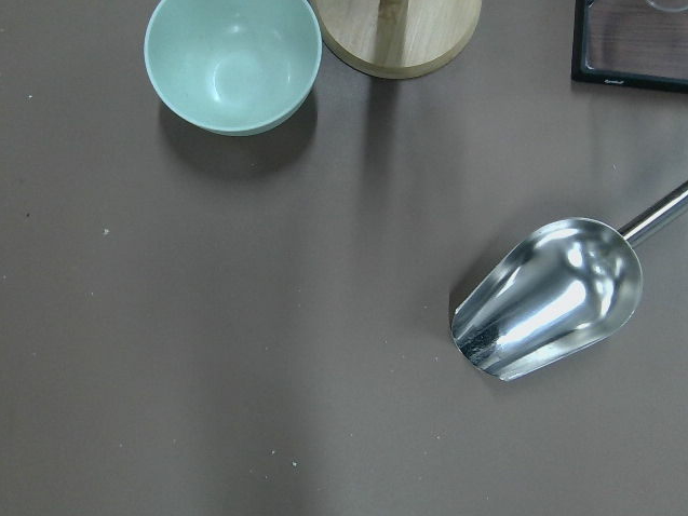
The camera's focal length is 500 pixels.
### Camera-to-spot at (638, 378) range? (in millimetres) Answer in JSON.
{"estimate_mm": 413}

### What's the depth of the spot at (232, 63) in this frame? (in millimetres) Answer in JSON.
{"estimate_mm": 427}

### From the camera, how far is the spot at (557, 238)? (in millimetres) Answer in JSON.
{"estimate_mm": 393}

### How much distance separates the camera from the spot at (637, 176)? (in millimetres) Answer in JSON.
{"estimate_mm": 430}

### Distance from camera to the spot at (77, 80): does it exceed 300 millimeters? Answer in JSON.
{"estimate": true}

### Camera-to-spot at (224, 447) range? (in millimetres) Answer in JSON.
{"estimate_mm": 404}

